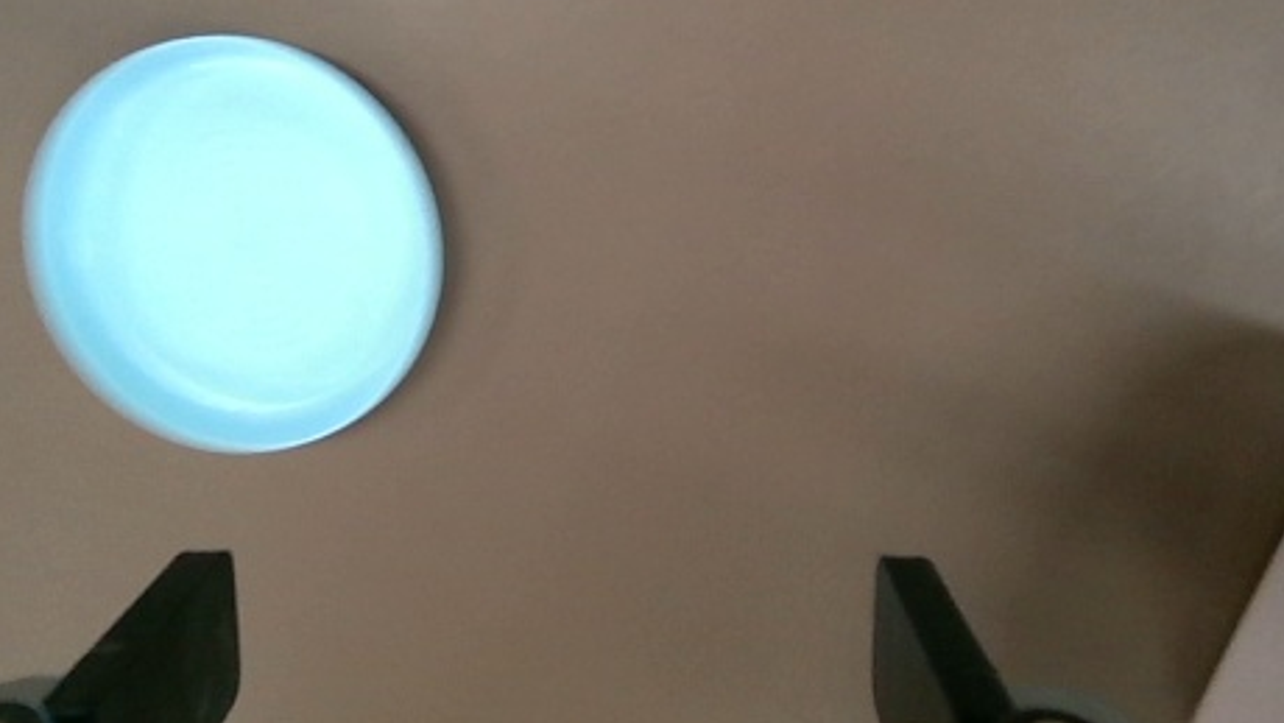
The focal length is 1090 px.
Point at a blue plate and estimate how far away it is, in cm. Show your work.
Position in the image: (233, 221)
Edge pixels: (26, 244), (442, 244)
Apparent size = 442 - 26 = 416 px
Actual size ≈ 19.0 cm
Distance = focal length · actual size / apparent size = 1090 · 19.0 / 416 = 49.8 cm
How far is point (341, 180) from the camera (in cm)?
47.4
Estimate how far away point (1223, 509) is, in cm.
46.1
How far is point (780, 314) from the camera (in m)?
0.468
